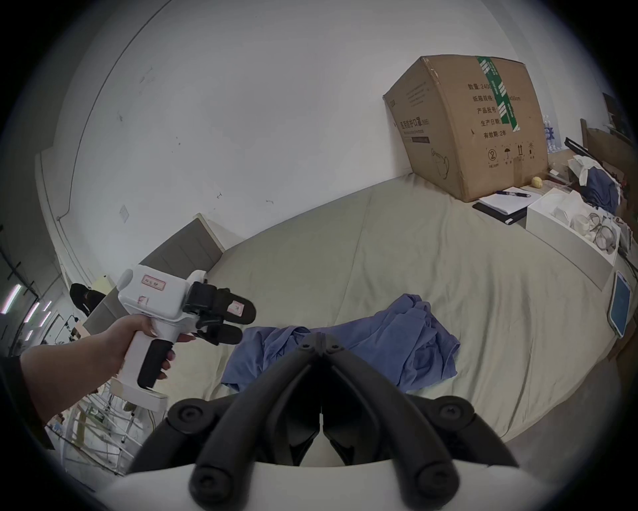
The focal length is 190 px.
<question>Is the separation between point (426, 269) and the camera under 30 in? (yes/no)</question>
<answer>yes</answer>
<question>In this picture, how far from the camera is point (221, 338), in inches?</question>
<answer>The depth is 9.8 in.</answer>
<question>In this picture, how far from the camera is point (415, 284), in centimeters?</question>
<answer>It's 35.8 cm away.</answer>
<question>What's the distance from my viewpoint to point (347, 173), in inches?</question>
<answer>I'd estimate 42.9 in.</answer>
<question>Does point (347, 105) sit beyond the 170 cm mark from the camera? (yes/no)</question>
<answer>no</answer>
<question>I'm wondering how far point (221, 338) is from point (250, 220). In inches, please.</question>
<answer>My estimate is 47.3 in.</answer>
